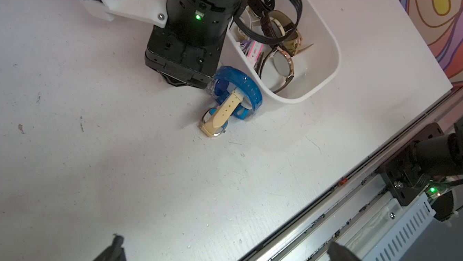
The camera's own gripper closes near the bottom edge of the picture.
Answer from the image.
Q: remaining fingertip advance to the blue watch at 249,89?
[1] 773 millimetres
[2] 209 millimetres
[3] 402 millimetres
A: [2]
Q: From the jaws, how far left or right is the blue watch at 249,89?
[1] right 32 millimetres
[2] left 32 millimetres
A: [1]
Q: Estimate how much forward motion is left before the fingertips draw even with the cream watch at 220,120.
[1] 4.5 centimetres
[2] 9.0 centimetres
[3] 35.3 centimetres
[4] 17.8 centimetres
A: [4]
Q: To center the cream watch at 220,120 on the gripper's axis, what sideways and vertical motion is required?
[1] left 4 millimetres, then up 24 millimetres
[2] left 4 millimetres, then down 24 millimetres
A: [2]
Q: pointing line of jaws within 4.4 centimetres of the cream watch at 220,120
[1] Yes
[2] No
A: [1]
